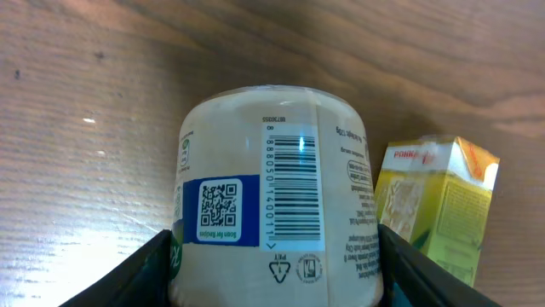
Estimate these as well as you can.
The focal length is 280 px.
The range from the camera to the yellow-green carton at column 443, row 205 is 14.6cm.
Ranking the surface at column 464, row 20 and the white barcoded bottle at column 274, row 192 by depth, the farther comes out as the surface at column 464, row 20.
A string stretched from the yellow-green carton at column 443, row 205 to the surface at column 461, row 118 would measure 12.1cm.
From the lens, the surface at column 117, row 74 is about 15.0cm away.
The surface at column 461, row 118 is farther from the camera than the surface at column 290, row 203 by 16.1cm.
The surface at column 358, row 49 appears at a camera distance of 20.1cm.
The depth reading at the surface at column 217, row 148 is 7.4cm.
